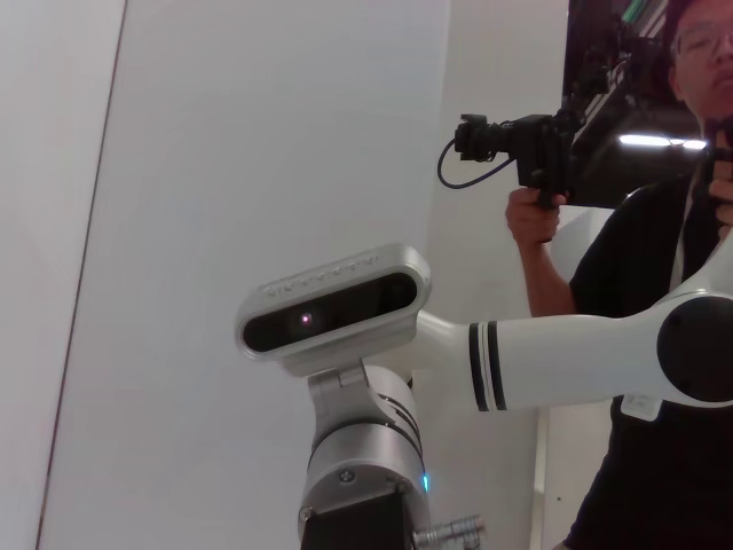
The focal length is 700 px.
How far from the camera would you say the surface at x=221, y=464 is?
79.1 cm

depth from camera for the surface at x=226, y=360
81.3 cm

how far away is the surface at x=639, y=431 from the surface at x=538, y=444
75.3 cm

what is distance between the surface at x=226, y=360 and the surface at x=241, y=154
25.4 cm

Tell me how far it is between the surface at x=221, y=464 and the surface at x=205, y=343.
13.9 cm

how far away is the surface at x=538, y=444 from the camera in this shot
168.3 cm

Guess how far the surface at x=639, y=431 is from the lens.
95.6 cm

